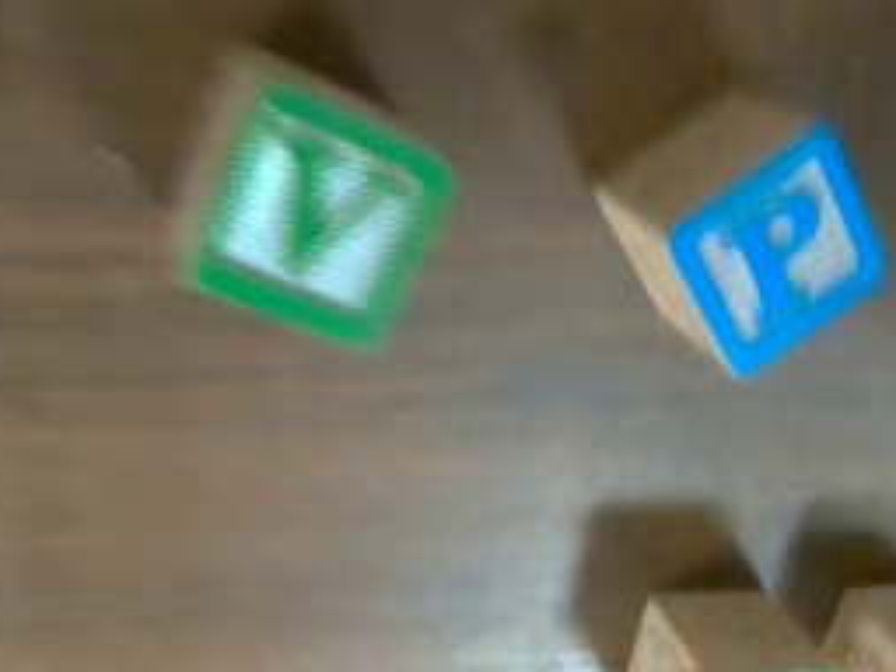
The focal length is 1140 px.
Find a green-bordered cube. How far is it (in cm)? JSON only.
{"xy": [320, 190], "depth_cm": 15.7}
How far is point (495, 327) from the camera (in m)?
0.207
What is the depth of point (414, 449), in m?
0.215
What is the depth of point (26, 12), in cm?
16.5
